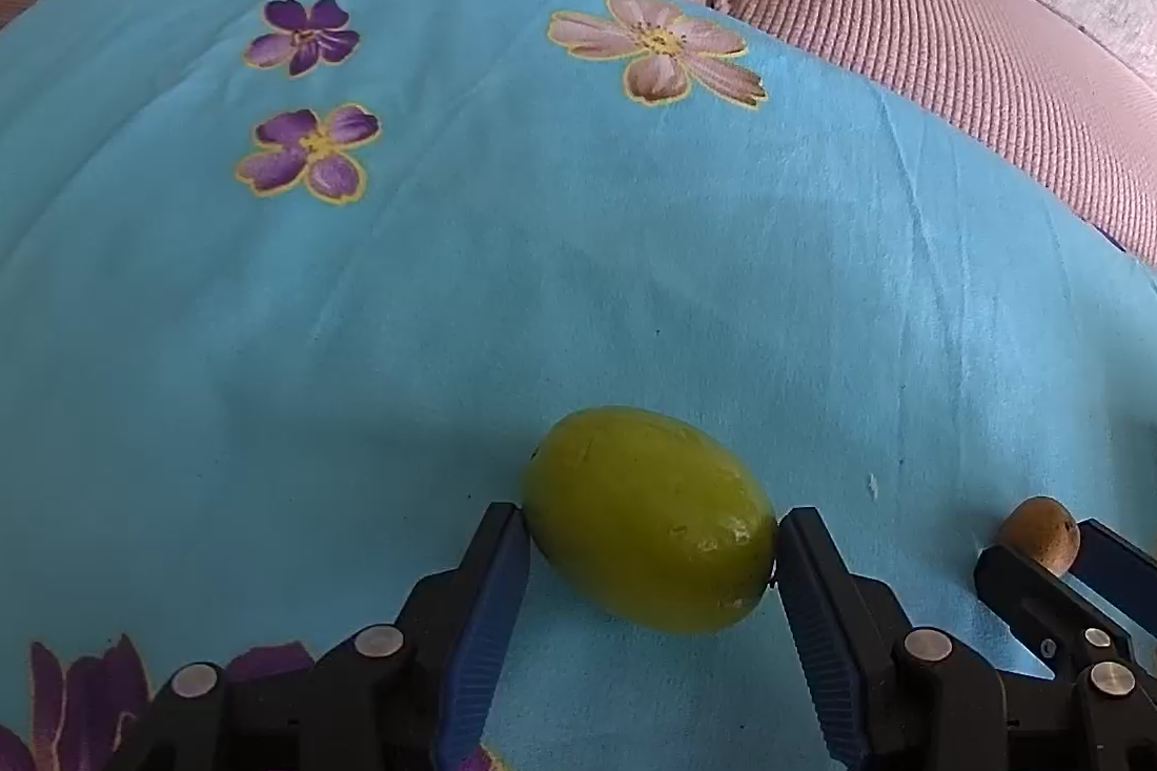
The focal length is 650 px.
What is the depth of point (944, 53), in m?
0.344
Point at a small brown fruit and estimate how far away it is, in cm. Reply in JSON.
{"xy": [1040, 526], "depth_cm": 15.0}
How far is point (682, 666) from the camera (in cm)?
12.2
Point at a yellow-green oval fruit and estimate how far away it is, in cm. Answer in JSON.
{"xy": [648, 516], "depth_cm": 10.2}
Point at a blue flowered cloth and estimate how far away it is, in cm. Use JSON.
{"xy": [187, 336], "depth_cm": 12.3}
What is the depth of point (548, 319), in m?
0.156
